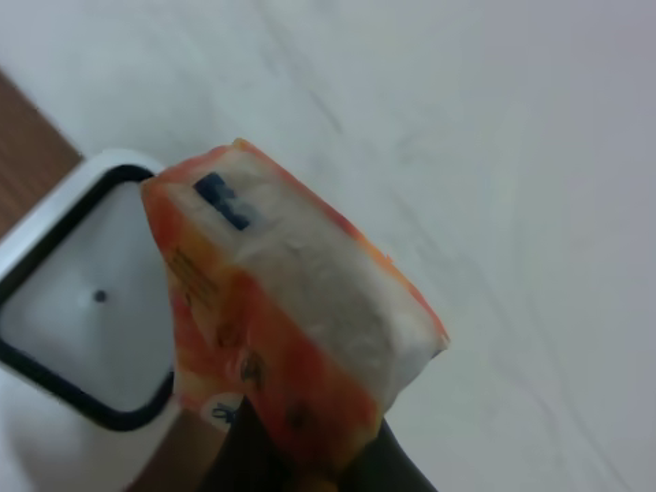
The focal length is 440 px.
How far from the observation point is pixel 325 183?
0.744 ft

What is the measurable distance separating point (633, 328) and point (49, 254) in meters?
0.266

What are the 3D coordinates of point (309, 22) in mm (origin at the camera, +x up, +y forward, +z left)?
(92, 182, 8)

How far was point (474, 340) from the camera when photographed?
0.265 metres

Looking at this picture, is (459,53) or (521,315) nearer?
(459,53)

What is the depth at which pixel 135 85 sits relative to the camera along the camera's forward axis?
8.66 inches

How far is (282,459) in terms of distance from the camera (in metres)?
0.071

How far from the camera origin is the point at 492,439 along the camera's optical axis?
0.315m

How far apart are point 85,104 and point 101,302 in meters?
0.136

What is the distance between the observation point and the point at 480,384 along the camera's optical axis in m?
0.287

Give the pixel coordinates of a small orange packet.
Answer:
(289, 321)

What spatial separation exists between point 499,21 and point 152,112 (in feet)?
0.551

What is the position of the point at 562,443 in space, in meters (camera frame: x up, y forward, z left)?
(-0.129, 0.299, -0.152)

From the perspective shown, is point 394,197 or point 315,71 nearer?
point 315,71

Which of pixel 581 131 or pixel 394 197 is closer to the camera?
pixel 581 131

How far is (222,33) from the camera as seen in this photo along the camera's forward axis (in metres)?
0.194

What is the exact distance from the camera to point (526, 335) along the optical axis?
0.828ft

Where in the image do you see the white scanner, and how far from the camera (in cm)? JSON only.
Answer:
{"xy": [69, 347], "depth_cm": 14.8}

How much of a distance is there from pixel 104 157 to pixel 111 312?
6.0 cm
